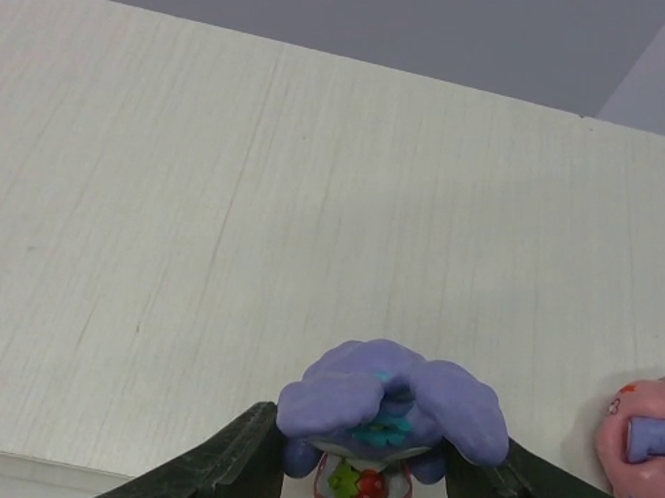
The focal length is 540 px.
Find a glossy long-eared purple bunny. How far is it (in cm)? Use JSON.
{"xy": [372, 401], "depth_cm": 10.1}
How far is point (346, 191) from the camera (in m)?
0.217
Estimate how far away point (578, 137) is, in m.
0.247
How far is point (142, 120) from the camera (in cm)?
21.6
